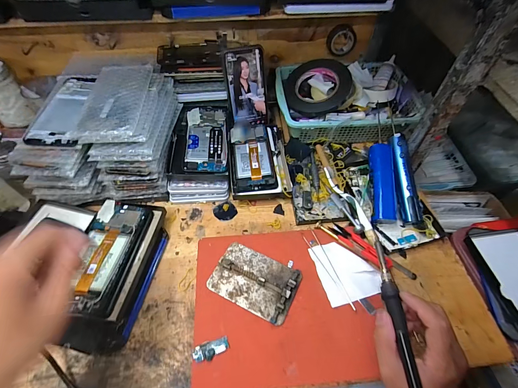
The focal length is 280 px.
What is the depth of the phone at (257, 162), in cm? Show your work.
Edges: (255, 125), (255, 195)
Physical span across the line of sight ≈ 12.8 cm
Span in the image = 195 - 125 = 70 px
Distance = focal length · physical span / span in the image = 280 · 12.8 / 70 = 51.2 cm
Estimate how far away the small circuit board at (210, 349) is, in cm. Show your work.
Edges: (191, 356), (229, 345)
Physical span across the line of sight ≈ 4.9 cm
Span in the image = √((229 - 191)² + (356 - 345)²) = 40 px
Distance = focal length · physical span / span in the image = 280 · 4.9 / 40 = 34.3 cm
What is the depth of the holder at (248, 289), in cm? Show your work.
Edges: (218, 261), (293, 299)
Physical span across the line of sight ≈ 12.1 cm
Span in the image = √((293 - 218)² + (299 - 261)²) = 84 px
Distance = focal length · physical span / span in the image = 280 · 12.1 / 84 = 40.3 cm
